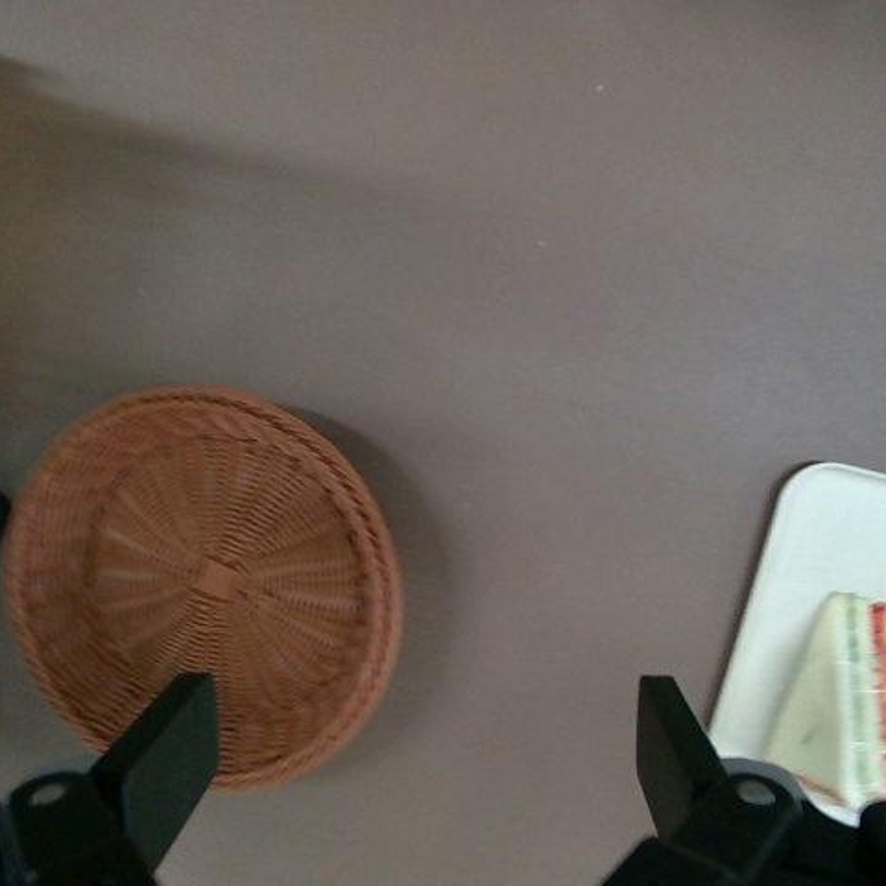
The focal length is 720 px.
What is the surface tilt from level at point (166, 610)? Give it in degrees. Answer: approx. 2°
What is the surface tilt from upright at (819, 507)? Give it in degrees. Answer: approx. 89°
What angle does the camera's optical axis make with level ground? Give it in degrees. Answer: approx. 80°
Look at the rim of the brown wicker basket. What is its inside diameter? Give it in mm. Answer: approx. 270 mm
